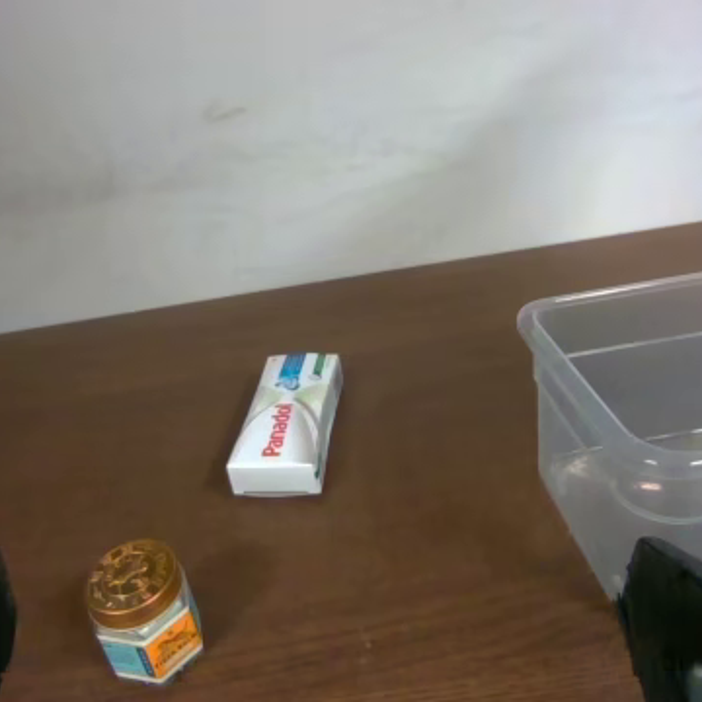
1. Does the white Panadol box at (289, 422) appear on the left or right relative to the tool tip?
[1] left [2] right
1
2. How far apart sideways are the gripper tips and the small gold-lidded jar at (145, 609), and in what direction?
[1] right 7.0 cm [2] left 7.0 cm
2
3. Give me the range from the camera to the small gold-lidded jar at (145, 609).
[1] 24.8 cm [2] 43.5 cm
1
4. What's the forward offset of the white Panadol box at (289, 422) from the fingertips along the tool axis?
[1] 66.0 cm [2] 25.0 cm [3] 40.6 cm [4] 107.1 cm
2
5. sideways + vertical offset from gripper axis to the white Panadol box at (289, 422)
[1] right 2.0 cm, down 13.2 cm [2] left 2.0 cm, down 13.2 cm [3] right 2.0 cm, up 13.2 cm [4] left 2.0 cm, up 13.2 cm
2
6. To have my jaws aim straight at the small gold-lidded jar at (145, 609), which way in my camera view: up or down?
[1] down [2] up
1
